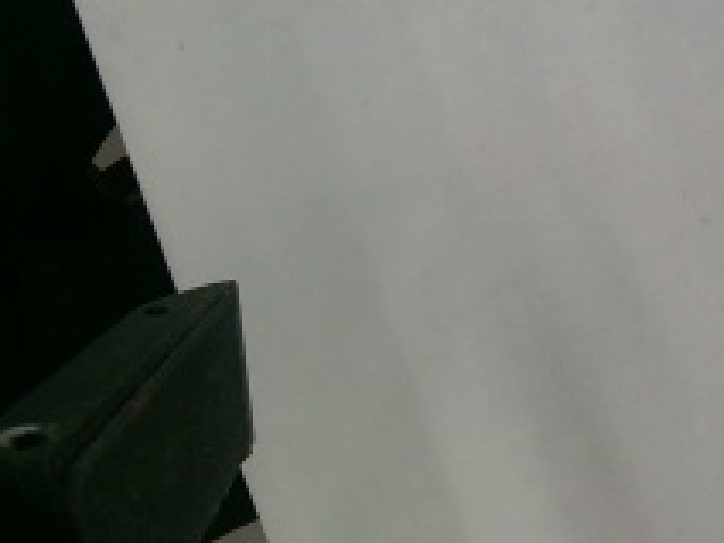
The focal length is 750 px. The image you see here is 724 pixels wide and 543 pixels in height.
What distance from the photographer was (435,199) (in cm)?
20.4

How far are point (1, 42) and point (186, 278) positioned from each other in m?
0.241

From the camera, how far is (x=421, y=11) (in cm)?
20.9

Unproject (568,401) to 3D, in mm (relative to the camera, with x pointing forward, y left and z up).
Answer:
(189, -54, -34)

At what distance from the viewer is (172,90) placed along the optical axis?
0.754 feet

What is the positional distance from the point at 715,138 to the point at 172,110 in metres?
0.154

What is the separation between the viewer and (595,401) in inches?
7.35

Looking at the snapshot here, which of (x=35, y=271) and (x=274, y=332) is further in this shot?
(x=35, y=271)

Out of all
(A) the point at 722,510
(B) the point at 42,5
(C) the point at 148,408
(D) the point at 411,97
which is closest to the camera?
(C) the point at 148,408

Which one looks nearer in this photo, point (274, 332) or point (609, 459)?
point (609, 459)

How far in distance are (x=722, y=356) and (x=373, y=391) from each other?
93 mm

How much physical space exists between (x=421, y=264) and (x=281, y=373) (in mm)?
49

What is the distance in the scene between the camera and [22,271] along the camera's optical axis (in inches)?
14.37

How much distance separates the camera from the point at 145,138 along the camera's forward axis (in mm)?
231

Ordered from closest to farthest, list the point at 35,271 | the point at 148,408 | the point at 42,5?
the point at 148,408 → the point at 35,271 → the point at 42,5

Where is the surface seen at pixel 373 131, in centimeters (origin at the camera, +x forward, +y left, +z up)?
(21.1, -0.4, 3.9)

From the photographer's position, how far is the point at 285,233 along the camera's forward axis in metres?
0.216

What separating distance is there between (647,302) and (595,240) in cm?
2.1

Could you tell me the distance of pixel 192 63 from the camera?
22.9 cm

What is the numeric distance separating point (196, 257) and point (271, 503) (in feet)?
0.237

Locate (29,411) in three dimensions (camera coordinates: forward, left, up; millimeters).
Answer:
(72, 29, -13)

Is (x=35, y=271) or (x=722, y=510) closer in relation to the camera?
(x=722, y=510)

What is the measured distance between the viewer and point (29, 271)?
0.365 meters
